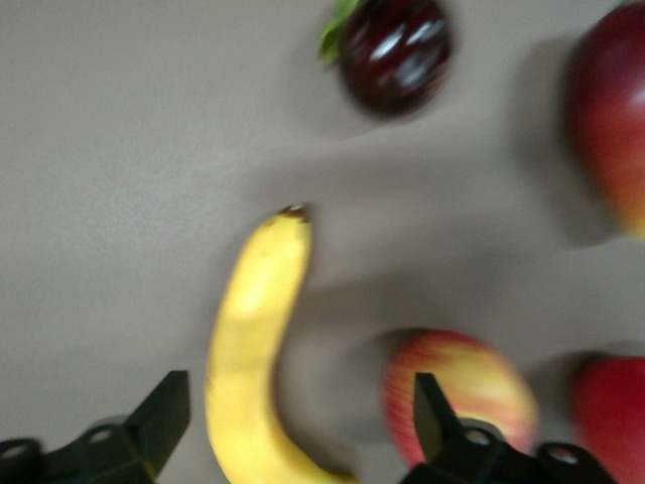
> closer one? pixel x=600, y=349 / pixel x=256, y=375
Pixel x=256, y=375.
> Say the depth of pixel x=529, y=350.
249 millimeters.
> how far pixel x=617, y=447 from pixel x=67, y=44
371 millimeters.
